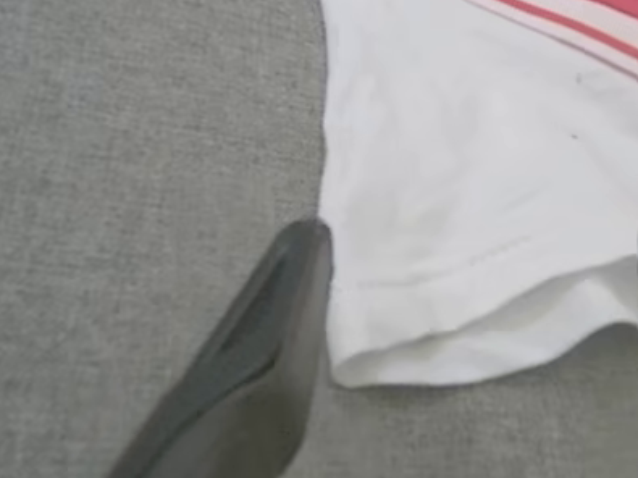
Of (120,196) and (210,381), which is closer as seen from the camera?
(210,381)

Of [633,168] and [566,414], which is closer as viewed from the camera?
[566,414]

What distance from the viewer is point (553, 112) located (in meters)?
0.185

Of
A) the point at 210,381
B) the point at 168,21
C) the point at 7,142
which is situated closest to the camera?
the point at 210,381

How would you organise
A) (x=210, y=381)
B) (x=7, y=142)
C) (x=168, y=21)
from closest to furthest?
1. (x=210, y=381)
2. (x=7, y=142)
3. (x=168, y=21)

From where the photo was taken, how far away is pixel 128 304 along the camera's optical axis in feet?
0.451

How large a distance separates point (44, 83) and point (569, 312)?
10.8 cm

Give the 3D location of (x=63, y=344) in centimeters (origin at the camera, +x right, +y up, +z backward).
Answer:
(-3.8, -1.6, -13.2)

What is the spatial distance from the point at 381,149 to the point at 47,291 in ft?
0.224

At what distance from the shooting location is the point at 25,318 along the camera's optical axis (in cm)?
13.2

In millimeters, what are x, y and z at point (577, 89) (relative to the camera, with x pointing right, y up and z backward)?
(66, 38, -193)

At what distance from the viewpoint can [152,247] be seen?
0.144 meters

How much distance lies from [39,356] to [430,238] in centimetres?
7.0

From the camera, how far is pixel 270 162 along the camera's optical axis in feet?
0.527

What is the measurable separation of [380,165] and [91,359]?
0.066 meters

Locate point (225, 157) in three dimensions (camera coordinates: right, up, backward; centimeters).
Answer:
(-1.7, 1.6, -15.8)

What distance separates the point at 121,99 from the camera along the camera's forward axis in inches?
6.23

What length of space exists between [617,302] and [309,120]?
74 mm

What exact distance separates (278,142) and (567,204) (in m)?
0.062

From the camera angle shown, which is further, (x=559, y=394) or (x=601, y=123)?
(x=601, y=123)

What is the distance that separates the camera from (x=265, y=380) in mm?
84

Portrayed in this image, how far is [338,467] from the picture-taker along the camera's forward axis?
13.3 cm

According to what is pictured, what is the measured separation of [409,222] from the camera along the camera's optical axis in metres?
0.158
